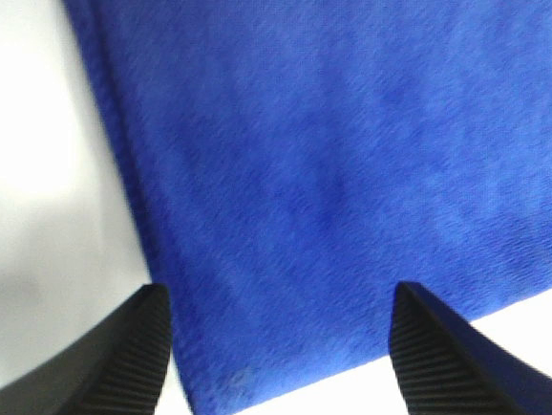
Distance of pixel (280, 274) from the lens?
Roughly 15.6 cm from the viewpoint.
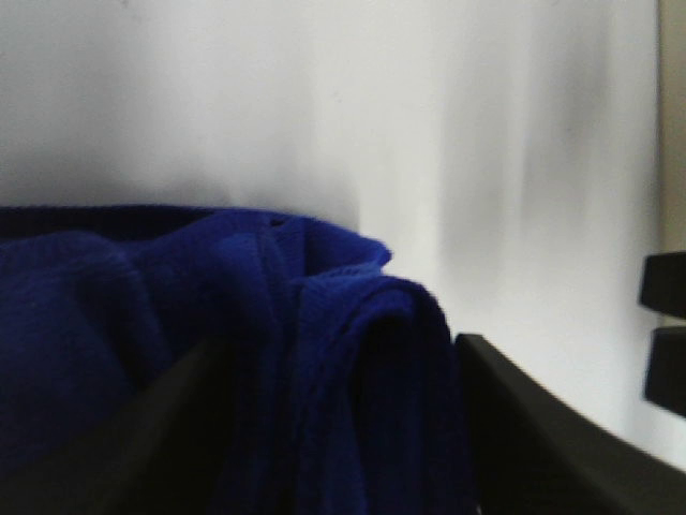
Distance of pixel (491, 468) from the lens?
Roughly 9.7 cm from the viewpoint.
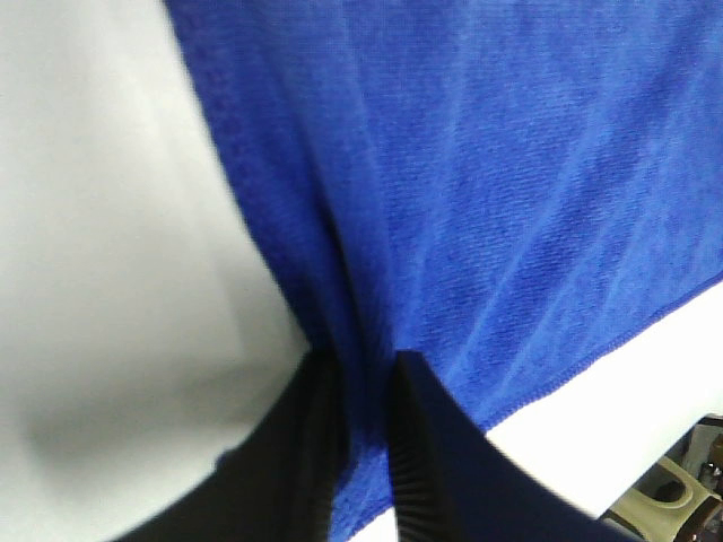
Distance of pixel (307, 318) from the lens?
Roughly 10.8 cm from the viewpoint.
